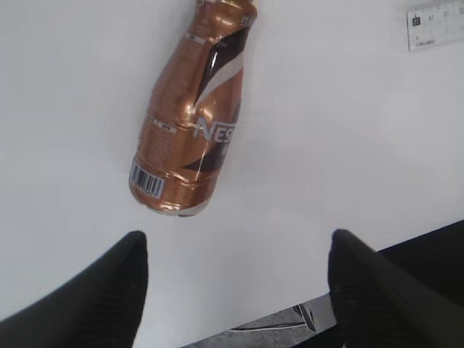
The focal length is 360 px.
How far left or right should I steer the arm to line up with the ruler? In m, please.
Answer: 0.137 right
From the fingertips, how far forward (along the gripper axis) is the ruler? In m, please.
Answer: 0.167
How much higher or lower than the tool line is the ruler, as seen by the wrist camera? In m, please.
Answer: 0.073 up
